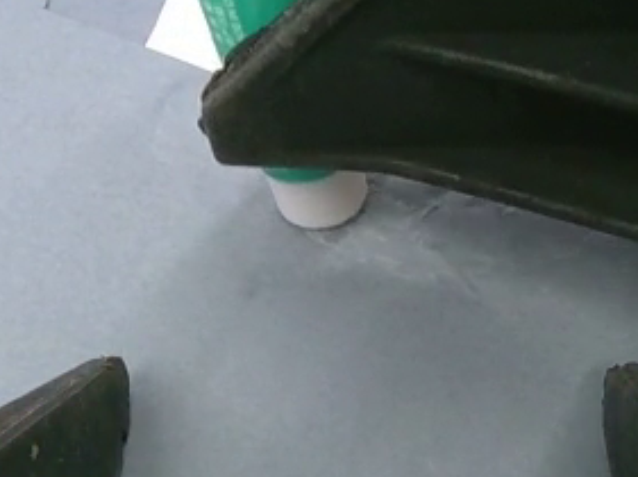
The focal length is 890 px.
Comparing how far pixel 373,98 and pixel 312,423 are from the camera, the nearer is pixel 373,98.
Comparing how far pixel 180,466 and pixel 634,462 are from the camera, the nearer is pixel 634,462.
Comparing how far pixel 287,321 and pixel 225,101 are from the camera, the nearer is pixel 225,101.
